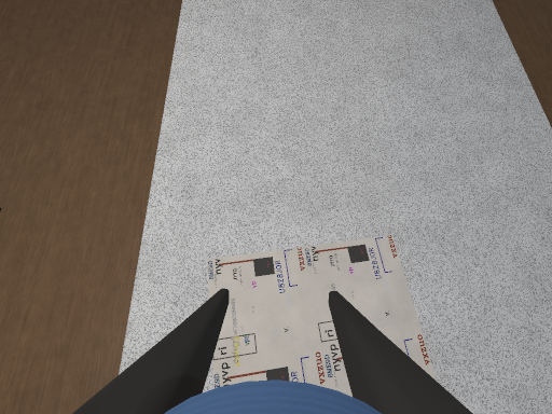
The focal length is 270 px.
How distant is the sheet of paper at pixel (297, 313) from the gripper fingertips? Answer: approx. 0.241m
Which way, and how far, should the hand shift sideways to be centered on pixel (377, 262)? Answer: right by 0.153m
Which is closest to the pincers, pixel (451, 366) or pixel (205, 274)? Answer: pixel (205, 274)
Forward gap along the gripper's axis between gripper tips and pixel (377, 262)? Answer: approx. 0.244m
